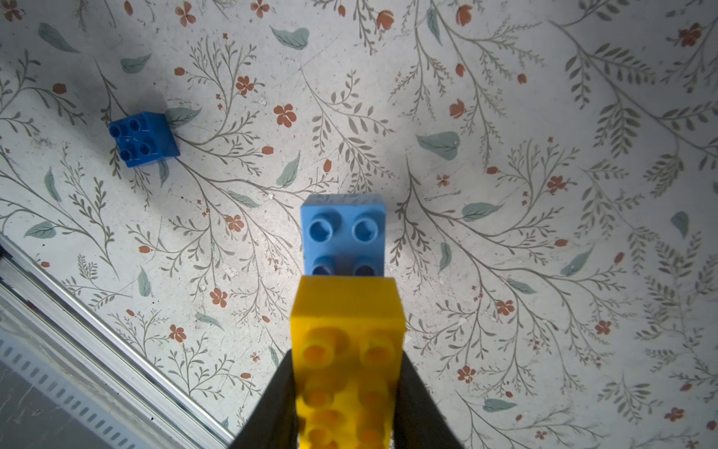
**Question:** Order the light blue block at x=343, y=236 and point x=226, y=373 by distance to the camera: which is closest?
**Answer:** The light blue block at x=343, y=236

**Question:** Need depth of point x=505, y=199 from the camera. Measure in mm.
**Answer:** 203 mm

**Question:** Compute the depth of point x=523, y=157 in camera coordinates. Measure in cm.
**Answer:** 19.3 cm

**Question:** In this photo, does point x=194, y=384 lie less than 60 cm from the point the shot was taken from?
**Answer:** Yes

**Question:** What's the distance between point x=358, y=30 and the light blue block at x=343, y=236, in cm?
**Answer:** 15.6 cm

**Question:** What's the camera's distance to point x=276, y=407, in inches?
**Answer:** 2.6 in

